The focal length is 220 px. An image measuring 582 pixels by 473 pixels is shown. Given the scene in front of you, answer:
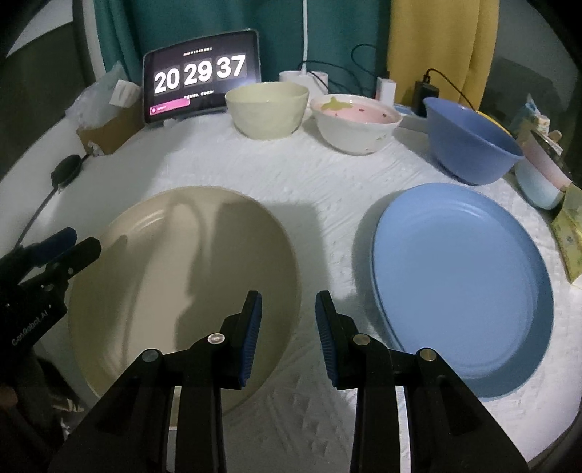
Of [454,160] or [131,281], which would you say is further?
[454,160]

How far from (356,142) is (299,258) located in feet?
0.53

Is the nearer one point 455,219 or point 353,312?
point 353,312

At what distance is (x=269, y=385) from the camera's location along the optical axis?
0.378 ft

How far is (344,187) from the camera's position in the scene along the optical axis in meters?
0.23

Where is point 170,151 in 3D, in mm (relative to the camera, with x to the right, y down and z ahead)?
(-180, -132, 292)

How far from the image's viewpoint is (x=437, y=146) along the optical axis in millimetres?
228

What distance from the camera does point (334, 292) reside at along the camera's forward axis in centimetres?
15.4

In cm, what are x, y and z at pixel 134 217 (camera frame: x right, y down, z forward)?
(-14.8, -2.0, 18.0)

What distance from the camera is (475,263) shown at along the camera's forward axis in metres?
0.15

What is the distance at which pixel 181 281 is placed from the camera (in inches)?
6.24

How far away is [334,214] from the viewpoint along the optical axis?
0.20 meters

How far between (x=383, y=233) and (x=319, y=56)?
15.45 inches

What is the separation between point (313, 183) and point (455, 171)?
19.5 centimetres

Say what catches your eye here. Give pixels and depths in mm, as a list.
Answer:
- beige plate [182, 290]: 154 mm
- blue plate [461, 283]: 141 mm

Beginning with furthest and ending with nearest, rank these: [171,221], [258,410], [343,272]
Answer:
[171,221]
[343,272]
[258,410]

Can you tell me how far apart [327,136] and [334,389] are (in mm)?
262

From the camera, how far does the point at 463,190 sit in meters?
0.17
